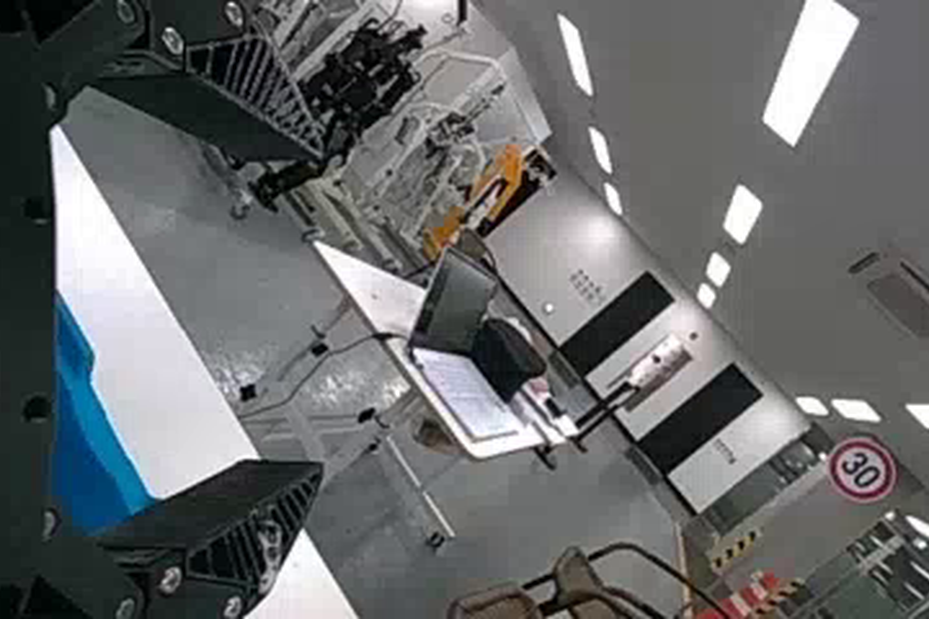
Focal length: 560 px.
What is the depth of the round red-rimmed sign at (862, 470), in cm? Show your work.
Real span ≈ 48.9 cm
Opposite edges: (829, 470), (896, 470)
Span in pixels = 896 - 829 = 67 px
Distance from the camera = focal length × real span / span in pixels = 560 × 48.9 / 67 = 408.7 cm
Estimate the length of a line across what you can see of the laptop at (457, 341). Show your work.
Real span ≈ 38.1 cm
Opposite edges: (442, 257), (475, 437)
Span in pixels = √((475 - 442)² + (437 - 257)²) = 183 px
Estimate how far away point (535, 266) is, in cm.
911.8
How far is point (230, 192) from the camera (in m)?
2.998
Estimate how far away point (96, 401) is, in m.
0.278
